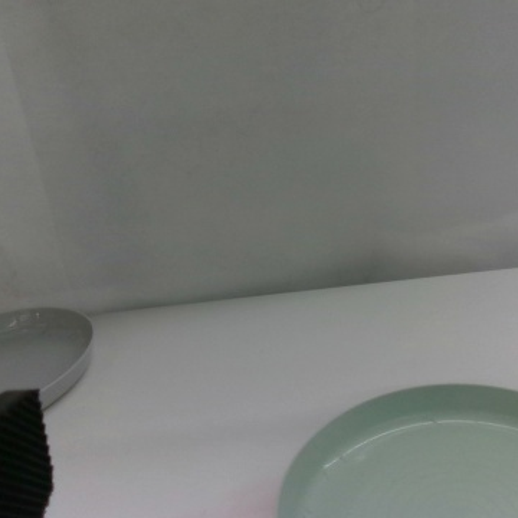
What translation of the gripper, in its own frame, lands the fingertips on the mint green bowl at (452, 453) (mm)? right 87 mm; down 164 mm; forward 219 mm
